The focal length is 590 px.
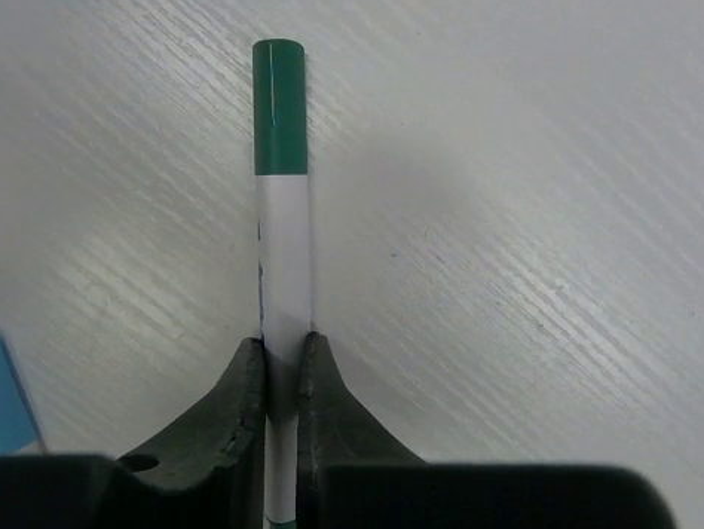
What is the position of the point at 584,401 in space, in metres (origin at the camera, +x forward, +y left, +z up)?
(0.158, -0.061, -0.036)

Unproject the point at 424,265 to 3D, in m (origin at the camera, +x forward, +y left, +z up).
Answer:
(0.151, -0.018, 0.000)

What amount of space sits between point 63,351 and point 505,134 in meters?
0.13

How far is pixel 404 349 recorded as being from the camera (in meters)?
0.15

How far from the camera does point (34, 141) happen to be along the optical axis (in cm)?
14.0

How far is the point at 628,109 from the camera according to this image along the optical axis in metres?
0.15

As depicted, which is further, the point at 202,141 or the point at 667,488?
the point at 667,488

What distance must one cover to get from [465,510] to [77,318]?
0.450ft

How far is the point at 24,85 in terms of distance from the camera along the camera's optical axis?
0.454 feet

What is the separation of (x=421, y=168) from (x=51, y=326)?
4.05 inches

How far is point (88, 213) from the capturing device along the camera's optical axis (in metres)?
0.14

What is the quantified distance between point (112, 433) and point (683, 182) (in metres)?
0.16

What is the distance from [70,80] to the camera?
0.457 ft

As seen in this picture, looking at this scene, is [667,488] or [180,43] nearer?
[180,43]

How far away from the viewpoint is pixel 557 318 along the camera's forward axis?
0.508 feet

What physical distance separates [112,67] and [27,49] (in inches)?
0.83

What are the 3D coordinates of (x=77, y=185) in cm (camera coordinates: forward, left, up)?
(14.2, 6.9, 2.0)

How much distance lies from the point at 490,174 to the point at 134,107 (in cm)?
9.0

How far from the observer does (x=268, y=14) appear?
5.53 inches

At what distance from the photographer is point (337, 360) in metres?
0.15
